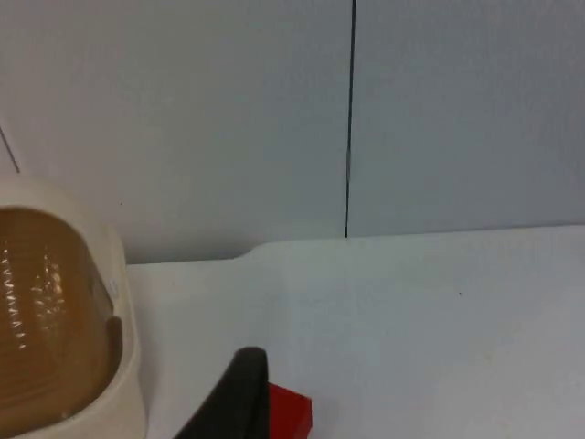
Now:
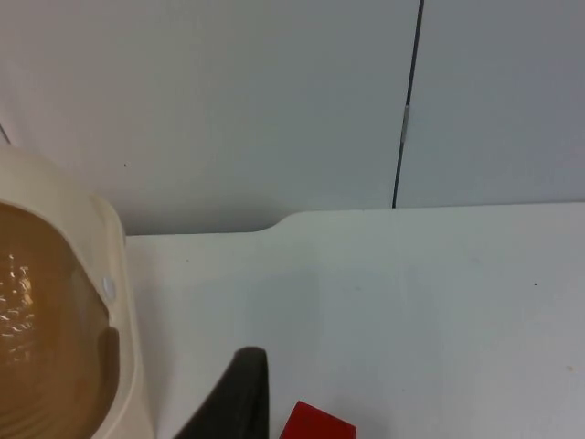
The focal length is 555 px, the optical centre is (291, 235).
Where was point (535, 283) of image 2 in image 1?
[459, 292]
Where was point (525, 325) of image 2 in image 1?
[451, 324]
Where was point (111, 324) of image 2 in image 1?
[115, 314]
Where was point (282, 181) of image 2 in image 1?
[252, 215]
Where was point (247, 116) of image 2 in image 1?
[222, 161]
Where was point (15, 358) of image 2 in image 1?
[46, 332]
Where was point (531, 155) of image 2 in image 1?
[451, 189]
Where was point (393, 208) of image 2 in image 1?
[344, 236]
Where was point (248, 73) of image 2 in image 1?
[222, 127]
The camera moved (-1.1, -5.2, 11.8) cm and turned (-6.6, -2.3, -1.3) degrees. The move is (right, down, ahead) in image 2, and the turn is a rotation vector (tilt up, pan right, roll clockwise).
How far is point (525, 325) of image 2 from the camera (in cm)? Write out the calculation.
Match in image 1: (451, 324)
Lens distortion: small
With the camera's turn undone = (451, 324) rotated by (6.6, 2.3, 1.3) degrees = (472, 264)
Disparity in y = 264 − 325 = -61 px
Pixels from centre = 264 − 235 = 29 px
Depth = (focal length × move down − pixels from centre × move ahead) ÷ disparity = (555 × (-5.2) − 29 × 11.8) ÷ (-61) = (-2886 − 342.2) ÷ (-61) = -3228.2 ÷ (-61) = 52.9 cm
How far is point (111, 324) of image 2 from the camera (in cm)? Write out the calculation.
Match in image 1: (115, 314)
Lens distortion: small
With the camera's turn undone = (115, 314) rotated by (6.6, 2.3, 1.3) degrees = (140, 245)
Disparity in y = 245 − 324 = -79 px
Pixels from centre = 245 − 235 = 10 px
Depth = (focal length × move down − pixels from centre × move ahead) ÷ disparity = (555 × (-5.2) − 10 × 11.8) ÷ (-79) = (-2886 − 118) ÷ (-79) = -3004 ÷ (-79) = 38.0 cm
